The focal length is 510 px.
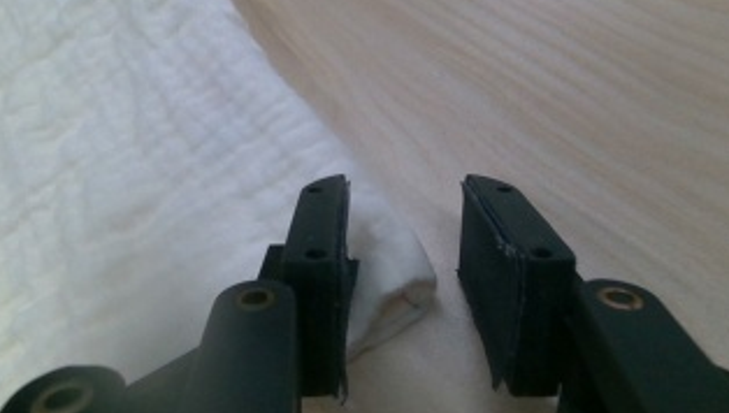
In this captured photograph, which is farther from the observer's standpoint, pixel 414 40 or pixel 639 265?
pixel 414 40

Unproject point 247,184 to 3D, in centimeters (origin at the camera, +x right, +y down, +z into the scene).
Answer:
(-2.6, -0.5, 11.3)

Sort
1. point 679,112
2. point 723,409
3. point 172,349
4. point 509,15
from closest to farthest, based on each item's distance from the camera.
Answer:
point 723,409
point 172,349
point 679,112
point 509,15

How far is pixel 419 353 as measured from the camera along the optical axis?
0.346 feet

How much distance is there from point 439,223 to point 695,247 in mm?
53

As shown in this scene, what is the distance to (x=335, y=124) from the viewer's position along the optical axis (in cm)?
13.8

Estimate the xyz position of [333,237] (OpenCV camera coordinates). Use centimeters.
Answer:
(-0.5, 0.5, 7.6)

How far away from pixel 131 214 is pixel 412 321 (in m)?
0.07

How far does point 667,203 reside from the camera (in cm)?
11.0

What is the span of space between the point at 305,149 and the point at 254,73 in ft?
0.12

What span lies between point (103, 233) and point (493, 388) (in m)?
0.09

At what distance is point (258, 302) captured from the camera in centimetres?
7.0

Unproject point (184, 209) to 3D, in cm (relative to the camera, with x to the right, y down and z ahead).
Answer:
(-4.1, 0.1, 11.3)

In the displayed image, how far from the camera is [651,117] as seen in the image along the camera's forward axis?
12.0 cm

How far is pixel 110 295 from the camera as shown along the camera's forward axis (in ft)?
0.34

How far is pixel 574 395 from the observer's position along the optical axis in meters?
0.07

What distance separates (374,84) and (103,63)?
0.09 meters

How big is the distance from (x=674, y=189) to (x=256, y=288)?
94mm

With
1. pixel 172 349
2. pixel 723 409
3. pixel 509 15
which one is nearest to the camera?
pixel 723 409

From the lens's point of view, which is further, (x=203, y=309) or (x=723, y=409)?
(x=203, y=309)

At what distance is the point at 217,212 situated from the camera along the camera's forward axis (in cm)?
11.0

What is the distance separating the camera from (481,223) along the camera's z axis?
0.273 feet

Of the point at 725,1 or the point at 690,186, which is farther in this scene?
the point at 725,1
